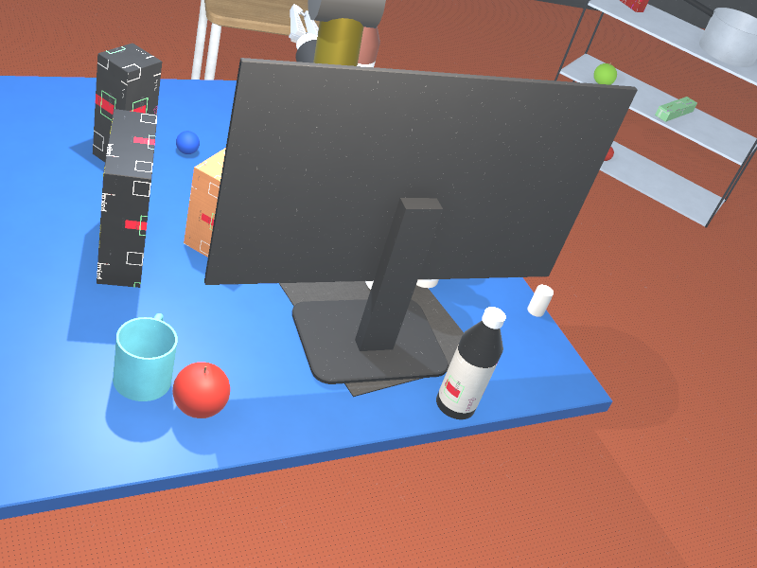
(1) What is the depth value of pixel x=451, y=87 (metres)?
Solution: 1.1m
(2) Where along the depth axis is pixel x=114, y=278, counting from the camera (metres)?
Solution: 1.4m
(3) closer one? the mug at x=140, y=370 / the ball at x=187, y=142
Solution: the mug
